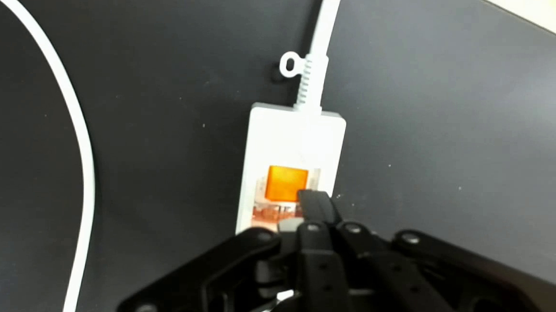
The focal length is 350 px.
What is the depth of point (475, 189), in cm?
22.7
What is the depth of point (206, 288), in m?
0.094
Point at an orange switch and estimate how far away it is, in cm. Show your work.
Location: (288, 179)
Edges: (284, 201), (289, 167)
Span in the image = √((289 − 284)² + (201 − 167)²) = 34 px
True span ≈ 1.9 cm
Depth = focal length × true span ÷ span in the image = 350 × 1.9 ÷ 34 = 19.6 cm
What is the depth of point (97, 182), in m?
0.240
